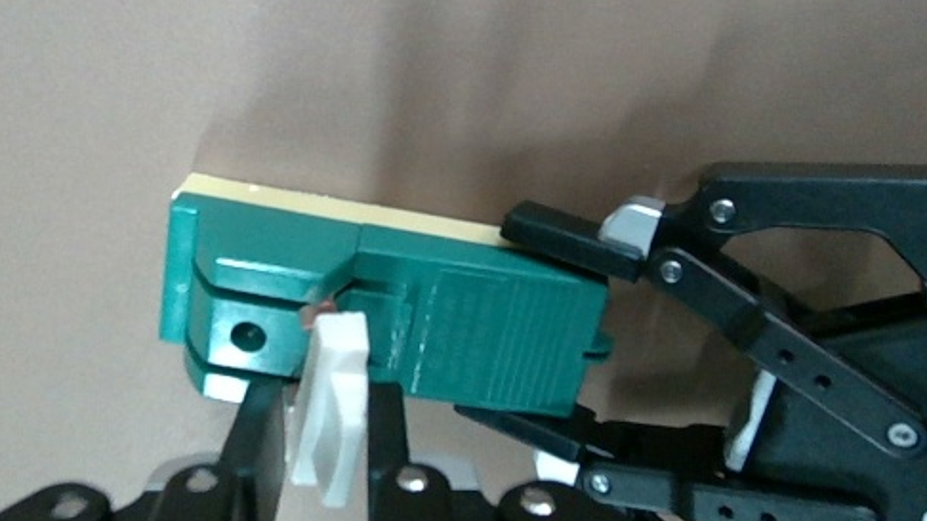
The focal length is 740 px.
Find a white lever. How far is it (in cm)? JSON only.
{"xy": [332, 401], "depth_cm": 15.0}
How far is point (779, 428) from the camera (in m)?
0.173
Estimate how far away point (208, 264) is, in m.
0.179
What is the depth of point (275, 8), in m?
0.204
